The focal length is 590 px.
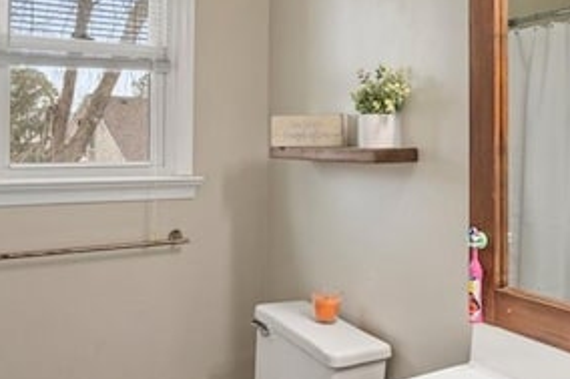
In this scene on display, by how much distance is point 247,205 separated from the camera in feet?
7.57

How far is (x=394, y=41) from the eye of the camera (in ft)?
5.15

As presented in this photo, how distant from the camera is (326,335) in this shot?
1680 millimetres

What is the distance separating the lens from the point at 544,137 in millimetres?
1158

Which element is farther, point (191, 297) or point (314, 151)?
point (191, 297)

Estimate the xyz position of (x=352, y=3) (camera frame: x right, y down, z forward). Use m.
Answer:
(0.21, -0.57, 1.74)

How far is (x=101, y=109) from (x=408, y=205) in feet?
3.78

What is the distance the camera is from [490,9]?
1.21m

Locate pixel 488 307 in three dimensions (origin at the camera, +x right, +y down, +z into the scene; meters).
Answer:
(0.44, 0.25, 1.27)

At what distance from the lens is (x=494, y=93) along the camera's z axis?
1.22 metres

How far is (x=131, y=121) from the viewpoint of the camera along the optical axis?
2.16m

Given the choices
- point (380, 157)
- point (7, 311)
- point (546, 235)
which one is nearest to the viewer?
point (546, 235)

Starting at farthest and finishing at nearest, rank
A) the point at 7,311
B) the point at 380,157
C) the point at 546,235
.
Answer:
the point at 7,311 → the point at 380,157 → the point at 546,235

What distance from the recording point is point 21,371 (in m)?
2.02

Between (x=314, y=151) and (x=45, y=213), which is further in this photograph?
(x=45, y=213)

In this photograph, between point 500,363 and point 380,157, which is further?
point 380,157

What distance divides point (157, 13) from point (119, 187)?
636 millimetres

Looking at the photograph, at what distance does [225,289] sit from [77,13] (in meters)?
1.11

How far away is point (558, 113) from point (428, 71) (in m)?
0.40

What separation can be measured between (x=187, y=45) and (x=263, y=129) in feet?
1.41

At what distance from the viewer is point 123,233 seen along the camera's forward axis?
2113 mm

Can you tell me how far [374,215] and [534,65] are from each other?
678 millimetres

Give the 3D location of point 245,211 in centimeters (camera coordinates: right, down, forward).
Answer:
(-14, 7, 230)
